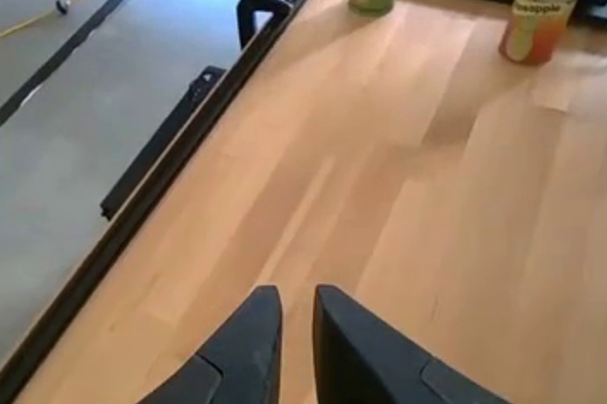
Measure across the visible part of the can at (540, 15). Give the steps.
Physical size ≈ 6.3 cm
Edges: (513, 7), (566, 24)
Size in pixels = √((566 − 513)² + (24 − 7)²) = 56 px
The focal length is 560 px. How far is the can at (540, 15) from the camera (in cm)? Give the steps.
Distance from the camera = focal length × physical size / size in pixels = 560 × 6.3 / 56 = 63.0 cm
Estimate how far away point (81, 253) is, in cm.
161.8
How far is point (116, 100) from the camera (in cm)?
199.9
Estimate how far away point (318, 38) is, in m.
0.78
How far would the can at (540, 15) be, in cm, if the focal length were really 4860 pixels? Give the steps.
Distance from the camera = focal length × physical size / size in pixels = 4860 × 6.3 / 56 = 546.8 cm
